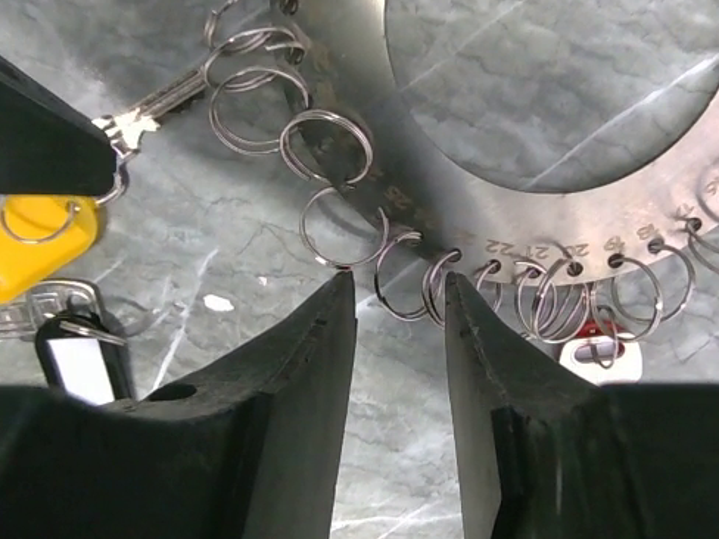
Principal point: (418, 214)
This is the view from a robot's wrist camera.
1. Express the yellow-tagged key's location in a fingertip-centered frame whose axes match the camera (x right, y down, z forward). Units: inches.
(-3.8, -0.5, -0.1)
